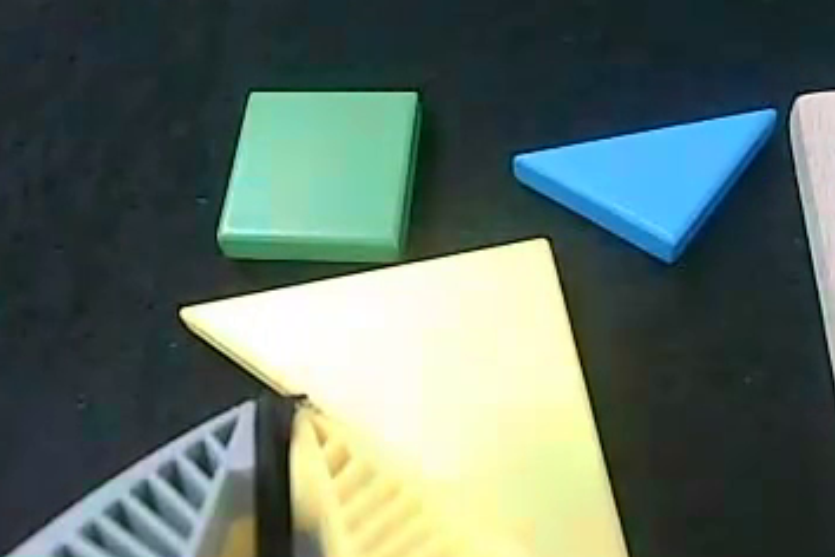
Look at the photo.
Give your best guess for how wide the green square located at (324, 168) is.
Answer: My estimate is 1.3 in.
